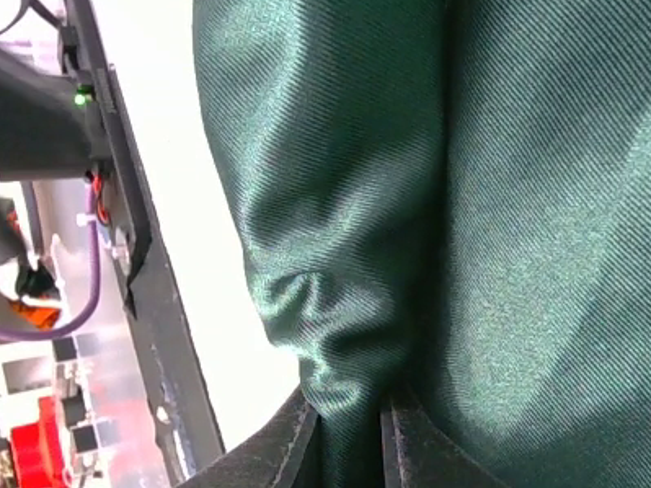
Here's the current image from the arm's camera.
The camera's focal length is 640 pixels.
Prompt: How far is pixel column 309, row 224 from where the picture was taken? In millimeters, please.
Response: 119 mm

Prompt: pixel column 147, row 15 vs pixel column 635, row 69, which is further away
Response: pixel column 147, row 15

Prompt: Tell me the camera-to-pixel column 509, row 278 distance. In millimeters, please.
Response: 110 mm

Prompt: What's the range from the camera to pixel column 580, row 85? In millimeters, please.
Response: 93 mm

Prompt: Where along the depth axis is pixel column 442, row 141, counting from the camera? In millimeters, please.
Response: 120 mm

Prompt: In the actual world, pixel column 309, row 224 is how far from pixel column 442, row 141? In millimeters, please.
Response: 29 mm

